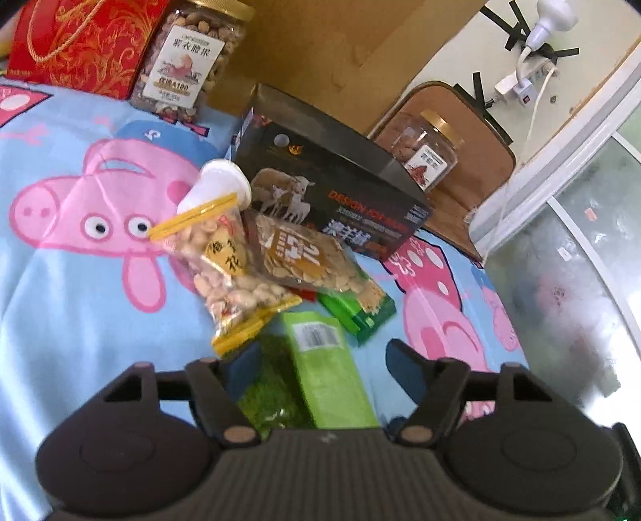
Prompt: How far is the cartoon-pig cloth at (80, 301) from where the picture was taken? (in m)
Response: 0.116 meters

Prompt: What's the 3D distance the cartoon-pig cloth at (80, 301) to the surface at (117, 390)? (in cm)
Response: 8.2 centimeters

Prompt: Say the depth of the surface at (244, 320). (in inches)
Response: 6.2 inches

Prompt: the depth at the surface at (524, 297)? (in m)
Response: 0.582 meters

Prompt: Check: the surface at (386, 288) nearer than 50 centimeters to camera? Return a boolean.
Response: true

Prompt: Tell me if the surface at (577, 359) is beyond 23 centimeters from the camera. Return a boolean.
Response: true

